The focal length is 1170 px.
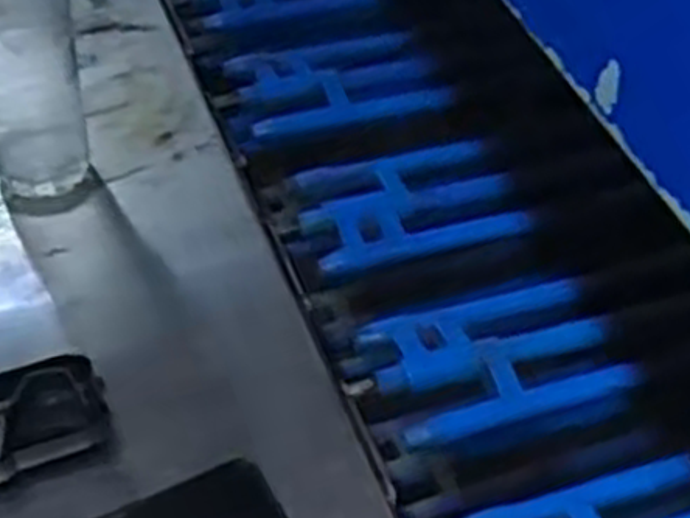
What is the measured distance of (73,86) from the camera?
68.8 cm

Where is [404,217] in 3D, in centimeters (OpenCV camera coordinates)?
(4.0, -2.8, 77.8)

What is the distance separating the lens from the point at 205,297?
2.144 ft

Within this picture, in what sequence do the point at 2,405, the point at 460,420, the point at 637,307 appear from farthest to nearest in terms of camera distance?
1. the point at 637,307
2. the point at 460,420
3. the point at 2,405

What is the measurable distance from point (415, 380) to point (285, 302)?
9.2 cm

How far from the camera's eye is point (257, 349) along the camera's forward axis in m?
0.62

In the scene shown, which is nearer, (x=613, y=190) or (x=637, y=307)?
(x=637, y=307)

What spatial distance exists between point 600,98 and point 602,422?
59.3 centimetres

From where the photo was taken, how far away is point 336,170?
79.0 cm

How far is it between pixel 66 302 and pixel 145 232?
6.8 centimetres

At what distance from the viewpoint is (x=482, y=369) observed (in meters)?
0.68

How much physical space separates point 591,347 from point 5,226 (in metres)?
0.35

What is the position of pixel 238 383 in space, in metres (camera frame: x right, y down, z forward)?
(-0.054, 0.064, 0.605)

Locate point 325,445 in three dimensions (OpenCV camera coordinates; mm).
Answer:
(-9, 92, 582)

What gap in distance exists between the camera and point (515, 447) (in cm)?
83.5

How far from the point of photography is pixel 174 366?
2.019 feet

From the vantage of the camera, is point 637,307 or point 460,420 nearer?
point 460,420

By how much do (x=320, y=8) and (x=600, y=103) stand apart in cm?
74.1

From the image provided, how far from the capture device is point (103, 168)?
0.75 m

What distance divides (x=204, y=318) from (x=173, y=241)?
79 mm

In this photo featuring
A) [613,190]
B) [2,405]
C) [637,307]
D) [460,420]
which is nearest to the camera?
[2,405]

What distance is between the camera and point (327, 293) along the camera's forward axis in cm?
97.8
